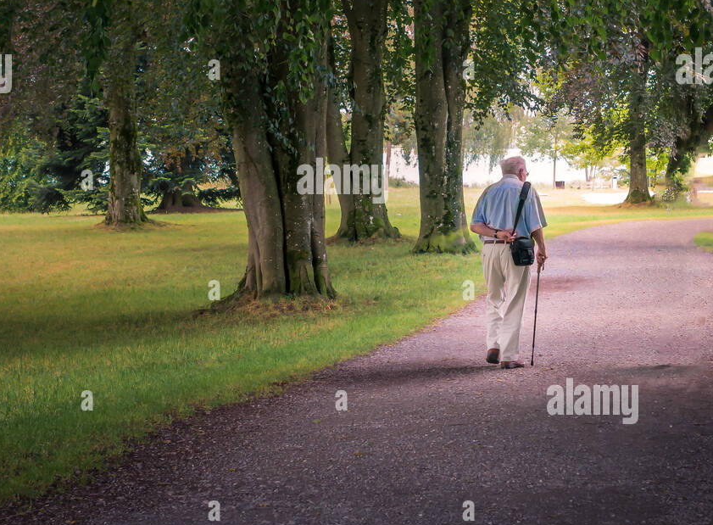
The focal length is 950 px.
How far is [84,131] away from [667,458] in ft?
124

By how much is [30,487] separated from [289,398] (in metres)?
3.01

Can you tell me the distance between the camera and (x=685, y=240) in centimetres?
2756

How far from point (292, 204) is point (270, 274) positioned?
1.10 meters

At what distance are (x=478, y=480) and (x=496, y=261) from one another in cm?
402

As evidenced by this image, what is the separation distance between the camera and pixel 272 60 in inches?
541

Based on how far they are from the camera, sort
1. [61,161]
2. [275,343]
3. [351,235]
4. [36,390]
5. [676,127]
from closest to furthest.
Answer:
[36,390] → [275,343] → [351,235] → [676,127] → [61,161]

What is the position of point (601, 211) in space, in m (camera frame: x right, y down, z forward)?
(12.52, -2.61, 48.59)

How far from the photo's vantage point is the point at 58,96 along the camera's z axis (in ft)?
86.1

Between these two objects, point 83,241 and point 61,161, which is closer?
point 83,241

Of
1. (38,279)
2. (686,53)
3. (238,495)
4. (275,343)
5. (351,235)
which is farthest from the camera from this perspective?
(351,235)

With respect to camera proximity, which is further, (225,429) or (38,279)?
(38,279)

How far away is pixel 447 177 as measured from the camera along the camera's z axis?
23.5 meters

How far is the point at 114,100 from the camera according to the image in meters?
31.7

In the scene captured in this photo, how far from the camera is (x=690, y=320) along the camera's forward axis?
42.5 ft

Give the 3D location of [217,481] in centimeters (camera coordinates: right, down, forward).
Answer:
(-90, 142, 622)

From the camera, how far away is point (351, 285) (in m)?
17.7

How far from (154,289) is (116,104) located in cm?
1543

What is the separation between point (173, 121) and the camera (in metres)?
19.1

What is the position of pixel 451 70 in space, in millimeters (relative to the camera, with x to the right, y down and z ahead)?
(2393, -4832, 23753)

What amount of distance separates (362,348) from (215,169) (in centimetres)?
3402

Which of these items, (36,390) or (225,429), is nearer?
(225,429)

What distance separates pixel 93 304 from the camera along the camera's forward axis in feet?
54.8
